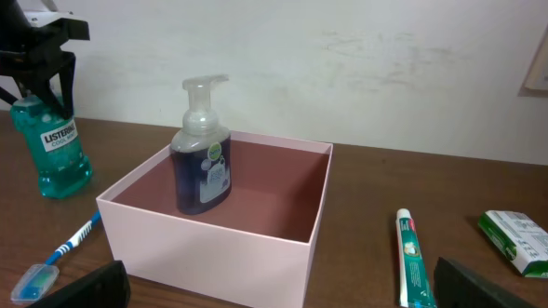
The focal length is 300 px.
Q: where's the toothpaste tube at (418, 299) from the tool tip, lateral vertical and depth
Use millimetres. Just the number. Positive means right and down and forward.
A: (136, 161, 135)
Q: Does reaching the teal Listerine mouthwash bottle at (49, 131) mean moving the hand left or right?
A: left
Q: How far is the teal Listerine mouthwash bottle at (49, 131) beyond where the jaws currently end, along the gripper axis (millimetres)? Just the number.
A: 288
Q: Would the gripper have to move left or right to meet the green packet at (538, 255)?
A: right
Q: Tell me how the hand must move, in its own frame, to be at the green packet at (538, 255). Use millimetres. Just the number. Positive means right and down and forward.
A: (278, 145, 178)
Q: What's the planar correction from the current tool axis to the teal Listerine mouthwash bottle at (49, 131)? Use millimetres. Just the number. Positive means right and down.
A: (-285, 46)
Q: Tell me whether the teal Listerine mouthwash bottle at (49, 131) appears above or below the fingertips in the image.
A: above
